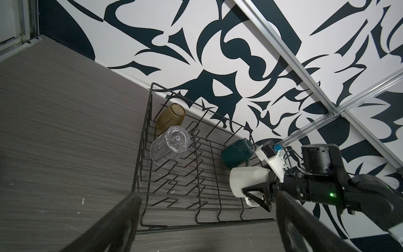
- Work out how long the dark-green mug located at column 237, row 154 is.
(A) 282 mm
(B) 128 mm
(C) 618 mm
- B
